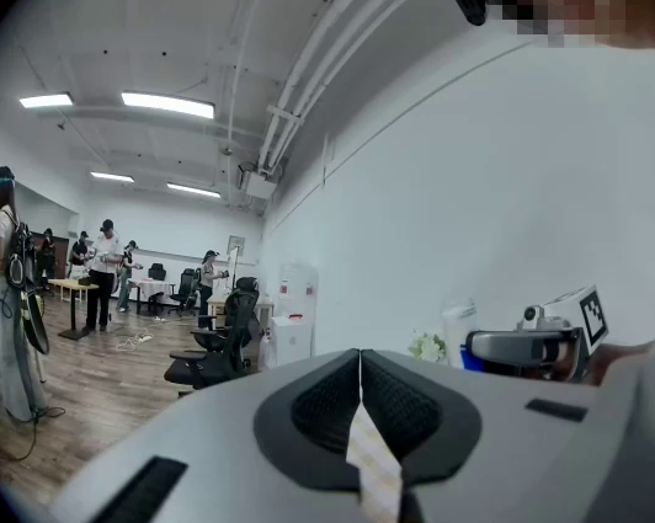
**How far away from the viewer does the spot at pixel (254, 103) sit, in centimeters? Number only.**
217.6

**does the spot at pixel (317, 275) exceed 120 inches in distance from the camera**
Nope

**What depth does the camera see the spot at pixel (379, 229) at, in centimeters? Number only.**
93.2

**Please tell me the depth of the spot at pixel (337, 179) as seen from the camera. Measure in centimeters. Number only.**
145.7

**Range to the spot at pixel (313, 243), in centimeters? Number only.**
172.6

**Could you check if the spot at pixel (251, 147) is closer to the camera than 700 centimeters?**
Yep

